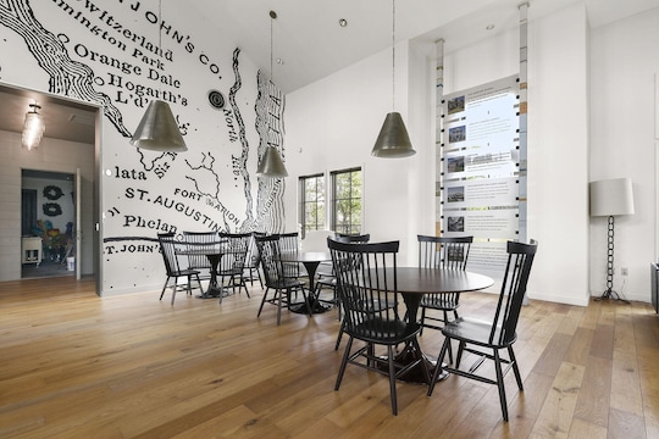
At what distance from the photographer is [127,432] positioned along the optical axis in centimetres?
169

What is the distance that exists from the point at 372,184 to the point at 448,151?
4.58 ft

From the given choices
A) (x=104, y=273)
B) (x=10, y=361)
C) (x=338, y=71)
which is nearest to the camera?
(x=10, y=361)

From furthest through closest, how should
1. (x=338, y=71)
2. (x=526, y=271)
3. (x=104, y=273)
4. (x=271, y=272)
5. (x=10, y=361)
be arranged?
(x=338, y=71) > (x=104, y=273) > (x=271, y=272) > (x=10, y=361) > (x=526, y=271)

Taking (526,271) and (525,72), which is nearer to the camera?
(526,271)

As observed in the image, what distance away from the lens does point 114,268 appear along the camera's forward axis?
4.89 metres

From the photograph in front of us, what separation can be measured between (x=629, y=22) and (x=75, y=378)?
24.1ft

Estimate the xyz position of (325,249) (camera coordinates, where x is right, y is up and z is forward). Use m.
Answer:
(-0.06, -0.50, 5.30)

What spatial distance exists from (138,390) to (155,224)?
145 inches

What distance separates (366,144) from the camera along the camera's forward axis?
5775 mm

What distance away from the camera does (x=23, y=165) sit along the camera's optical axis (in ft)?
21.9

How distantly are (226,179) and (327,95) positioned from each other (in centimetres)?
265

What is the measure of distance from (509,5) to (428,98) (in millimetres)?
1714

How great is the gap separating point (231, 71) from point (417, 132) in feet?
12.5

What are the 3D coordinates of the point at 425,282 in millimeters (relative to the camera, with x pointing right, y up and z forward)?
(640, -415, 2077)

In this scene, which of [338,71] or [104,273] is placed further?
[338,71]

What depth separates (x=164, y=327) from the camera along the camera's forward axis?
11.1ft

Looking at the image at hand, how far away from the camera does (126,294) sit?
4.94m

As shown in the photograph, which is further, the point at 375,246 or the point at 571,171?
the point at 571,171

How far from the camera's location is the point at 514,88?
4664mm

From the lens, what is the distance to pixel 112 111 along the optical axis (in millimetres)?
4885

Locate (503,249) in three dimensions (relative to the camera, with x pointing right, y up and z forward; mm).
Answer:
(2639, -449, 4692)

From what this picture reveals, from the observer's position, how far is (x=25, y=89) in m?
4.23
